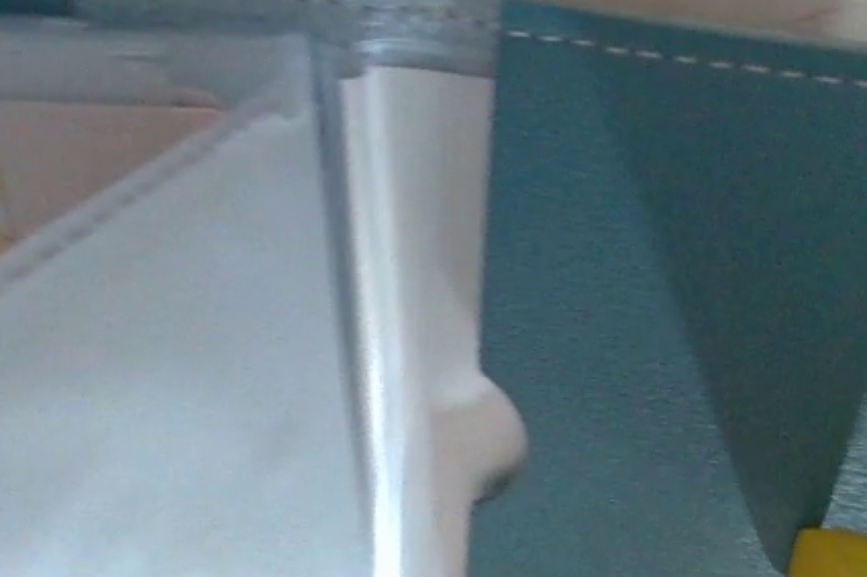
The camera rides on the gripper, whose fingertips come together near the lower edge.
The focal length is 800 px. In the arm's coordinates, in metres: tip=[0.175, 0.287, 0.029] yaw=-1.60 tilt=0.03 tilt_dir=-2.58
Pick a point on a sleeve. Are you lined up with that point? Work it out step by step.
Sleeve: pixel (411, 392)
Going straight down, the gripper lands at: (529, 515)
Error right in the picture: about -0.014 m
Error up in the picture: about 0.016 m
Picture right, in the arm's axes = (cos(yaw), sin(yaw)) = (cos(-1.60), sin(-1.60)) = (-0.029, -1.000)
Picture up, in the arm's axes = (-sin(yaw), cos(yaw)) = (1.000, -0.029)
Move = error right * picture right + error up * picture up = -0.014 * (-0.029, -1.000) + 0.016 * (1.000, -0.029) = (0.016, 0.014) m
Target = tip + move = (0.175, 0.287) + (0.016, 0.014) = (0.191, 0.301) m
Length of the move = sqrt(0.016^2 + 0.014^2) = 0.021 m
Lined up (within 0.02 m)? 0.021 >= 0.02, so no
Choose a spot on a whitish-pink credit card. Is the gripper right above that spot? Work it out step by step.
Whitish-pink credit card: pixel (21, 190)
Going straight down, the gripper lands at: (529, 515)
Error right in the picture: about -0.048 m
Error up in the picture: about 0.047 m
Picture right, in the arm's axes = (cos(yaw), sin(yaw)) = (cos(-1.60), sin(-1.60)) = (-0.029, -1.000)
Picture up, in the arm's axes = (-sin(yaw), cos(yaw)) = (1.000, -0.029)
Move = error right * picture right + error up * picture up = -0.048 * (-0.029, -1.000) + 0.047 * (1.000, -0.029) = (0.048, 0.047) m
Target = tip + move = (0.175, 0.287) + (0.048, 0.047) = (0.223, 0.334) m
Length of the move = sqrt(0.048^2 + 0.047^2) = 0.067 m
Lined up (within 0.02 m)? 0.067 >= 0.02, so no
